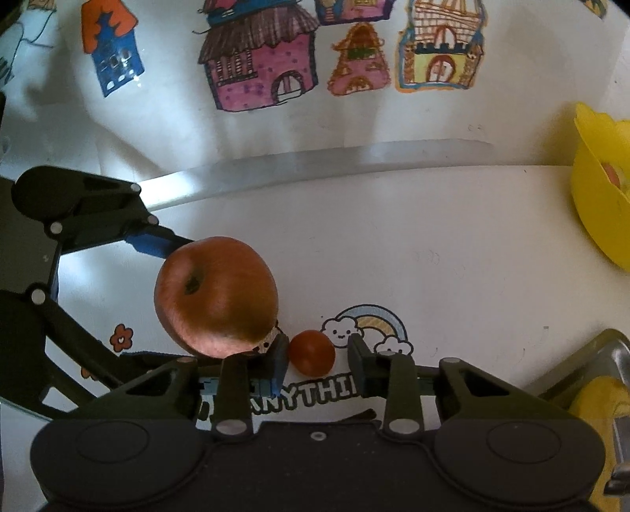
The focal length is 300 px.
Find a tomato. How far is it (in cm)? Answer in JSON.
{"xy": [312, 353], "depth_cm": 15.6}
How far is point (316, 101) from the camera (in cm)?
18.2
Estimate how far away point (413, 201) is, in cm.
22.8
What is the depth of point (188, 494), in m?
0.04
